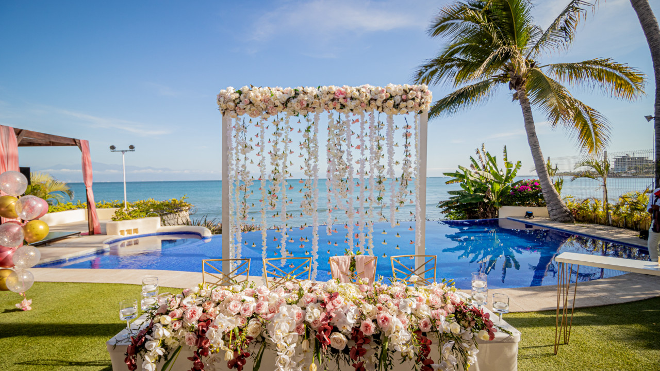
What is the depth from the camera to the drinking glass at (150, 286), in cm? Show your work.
Edge pixels: (149, 275), (149, 297)
True size parallel to the image plane ≈ 13.2 cm
Size in pixels = 297 - 275 = 22 px
Focal length ≈ 280 px
Distance = focal length · true size / size in pixels = 280 · 13.2 / 22 = 168.0 cm
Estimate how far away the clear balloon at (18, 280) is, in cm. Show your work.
Edge pixels: (5, 281), (33, 281)
True size parallel to the image plane ≈ 28.1 cm
Size in pixels = 33 - 5 = 28 px
Distance = focal length · true size / size in pixels = 280 · 28.1 / 28 = 281.0 cm
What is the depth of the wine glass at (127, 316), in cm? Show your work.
Edge pixels: (129, 299), (130, 335)
True size parallel to the image plane ≈ 19.9 cm
Size in pixels = √((130 - 129)² + (335 - 299)²) = 36 px
Distance = focal length · true size / size in pixels = 280 · 19.9 / 36 = 154.8 cm
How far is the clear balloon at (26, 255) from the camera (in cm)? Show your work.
Edge pixels: (12, 257), (40, 257)
True size parallel to the image plane ≈ 28.5 cm
Size in pixels = 40 - 12 = 28 px
Distance = focal length · true size / size in pixels = 280 · 28.5 / 28 = 285.0 cm
